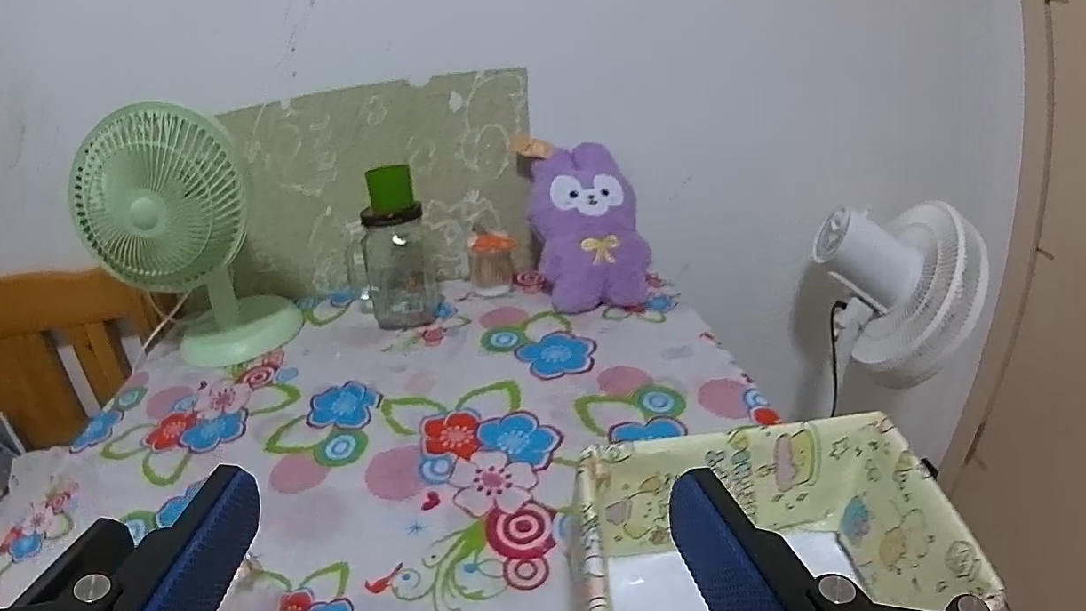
<question>Putting the purple plush rabbit at <583, 200> and the white fan at <919, 272> in a lunchbox without changing their sideways order in the image, on which side does the white fan at <919, 272> end up: left or right?
A: left
B: right</question>
<answer>B</answer>
<question>Where would the white fan at <919, 272> land, top or bottom, once the image is given a quarter-turn counterclockwise?
A: top
B: bottom</question>
<answer>A</answer>
<question>To push the yellow patterned fabric bin at <850, 477> aside, should the gripper travel along the right or left part of the frame?
A: left
B: right</question>
<answer>B</answer>
